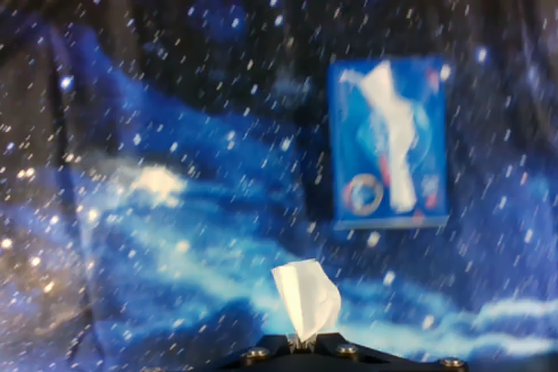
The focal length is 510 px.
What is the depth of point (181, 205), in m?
0.47
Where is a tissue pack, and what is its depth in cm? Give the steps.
Location: (385, 91)
Edges: (388, 59), (388, 226)
Apparent size = 226 - 59 = 167 px
True size ≈ 13.6 cm
Depth = focal length * true size / apparent size = 510 * 13.6 / 167 = 41.5 cm
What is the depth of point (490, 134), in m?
0.47
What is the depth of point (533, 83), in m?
0.47
